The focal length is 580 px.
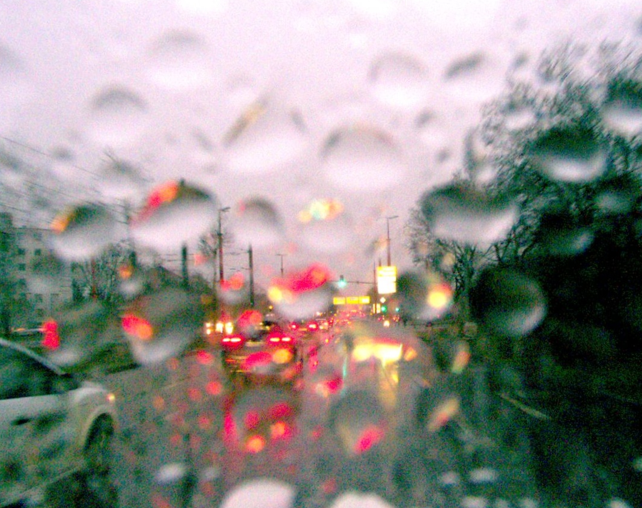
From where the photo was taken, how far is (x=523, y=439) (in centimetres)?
703

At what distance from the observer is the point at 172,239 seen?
29.2m

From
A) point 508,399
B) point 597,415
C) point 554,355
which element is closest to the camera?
point 597,415

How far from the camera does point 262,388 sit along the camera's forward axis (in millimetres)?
13577

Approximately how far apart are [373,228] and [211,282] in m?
37.8

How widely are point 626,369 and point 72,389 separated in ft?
40.4

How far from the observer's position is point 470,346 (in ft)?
85.1

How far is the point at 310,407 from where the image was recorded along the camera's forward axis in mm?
13457

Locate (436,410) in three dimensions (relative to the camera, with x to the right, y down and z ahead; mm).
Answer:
(12914, 16985, 62099)

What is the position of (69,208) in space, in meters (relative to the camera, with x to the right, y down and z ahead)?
(-6.66, -1.14, 16.26)

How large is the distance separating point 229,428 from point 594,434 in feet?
28.6

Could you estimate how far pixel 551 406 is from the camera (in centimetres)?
962

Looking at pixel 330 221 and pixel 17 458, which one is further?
pixel 330 221

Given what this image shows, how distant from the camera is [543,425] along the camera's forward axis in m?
7.90

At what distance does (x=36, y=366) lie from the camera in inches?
176

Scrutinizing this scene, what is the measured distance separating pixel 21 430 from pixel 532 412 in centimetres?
747

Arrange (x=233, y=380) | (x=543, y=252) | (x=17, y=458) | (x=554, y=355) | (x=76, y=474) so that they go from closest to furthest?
(x=17, y=458) < (x=76, y=474) < (x=233, y=380) < (x=554, y=355) < (x=543, y=252)

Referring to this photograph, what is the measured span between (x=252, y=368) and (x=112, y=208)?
11419 millimetres

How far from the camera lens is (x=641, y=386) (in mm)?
10496

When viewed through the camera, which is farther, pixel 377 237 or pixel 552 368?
pixel 377 237

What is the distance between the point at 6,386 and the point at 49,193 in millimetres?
12752

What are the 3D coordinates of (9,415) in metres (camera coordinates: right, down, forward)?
(-2.22, 1.16, 4.25)

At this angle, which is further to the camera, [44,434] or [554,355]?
[554,355]
